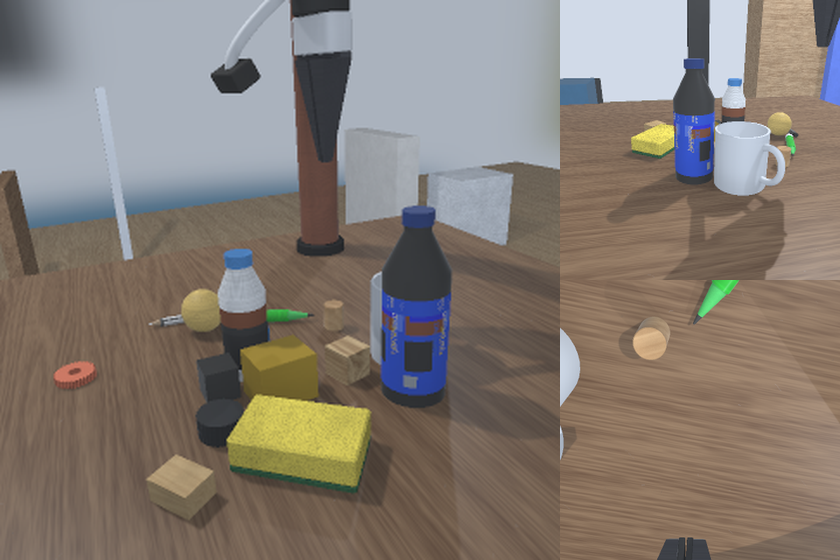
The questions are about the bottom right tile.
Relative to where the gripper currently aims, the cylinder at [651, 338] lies 0.035 m left and 0.025 m up.
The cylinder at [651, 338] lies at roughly 0.276 m from the camera.
